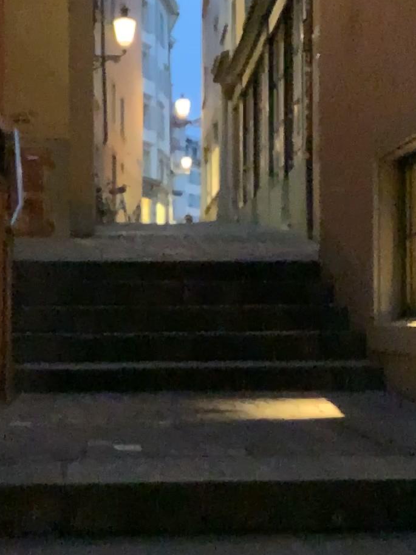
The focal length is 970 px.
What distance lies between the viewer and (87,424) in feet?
12.5

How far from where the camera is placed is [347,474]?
305cm

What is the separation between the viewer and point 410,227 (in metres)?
4.89

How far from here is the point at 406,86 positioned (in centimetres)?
492

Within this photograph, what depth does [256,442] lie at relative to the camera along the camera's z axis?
3535mm

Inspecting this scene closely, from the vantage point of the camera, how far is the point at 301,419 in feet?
13.4

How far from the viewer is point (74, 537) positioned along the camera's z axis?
2.81 m
